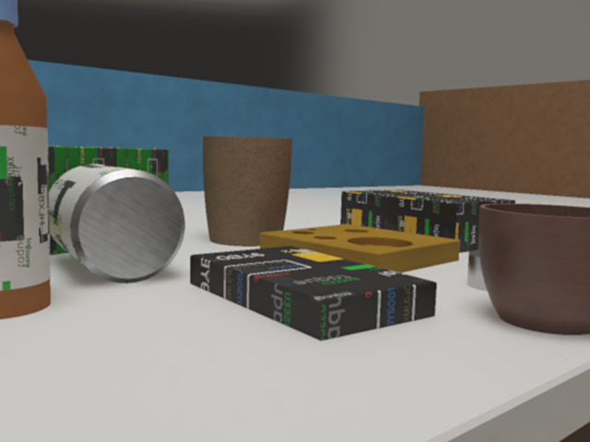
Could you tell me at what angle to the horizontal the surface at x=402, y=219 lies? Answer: Roughly 90 deg
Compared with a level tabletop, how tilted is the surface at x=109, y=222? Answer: Roughly 90 deg
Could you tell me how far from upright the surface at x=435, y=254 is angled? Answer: Roughly 0 deg
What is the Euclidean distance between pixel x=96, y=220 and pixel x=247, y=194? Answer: Roughly 18.6 centimetres
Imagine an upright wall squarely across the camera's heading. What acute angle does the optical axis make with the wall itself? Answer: Roughly 83 deg
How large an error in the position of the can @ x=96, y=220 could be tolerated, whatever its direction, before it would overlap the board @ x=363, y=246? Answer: Roughly 9.6 centimetres
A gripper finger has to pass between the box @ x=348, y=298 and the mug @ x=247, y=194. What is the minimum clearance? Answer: Roughly 11.2 centimetres
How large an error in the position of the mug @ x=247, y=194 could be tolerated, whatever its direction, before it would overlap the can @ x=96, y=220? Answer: Roughly 7.8 centimetres
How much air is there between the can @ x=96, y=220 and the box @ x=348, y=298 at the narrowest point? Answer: Roughly 1.5 centimetres
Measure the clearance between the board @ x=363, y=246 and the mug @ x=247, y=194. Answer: Roughly 2.1 centimetres
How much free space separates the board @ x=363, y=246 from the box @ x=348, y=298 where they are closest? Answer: Roughly 3.6 centimetres
